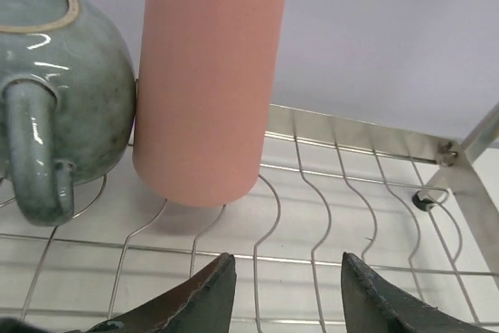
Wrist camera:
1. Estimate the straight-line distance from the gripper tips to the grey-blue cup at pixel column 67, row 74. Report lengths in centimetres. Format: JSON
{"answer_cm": 13.1}
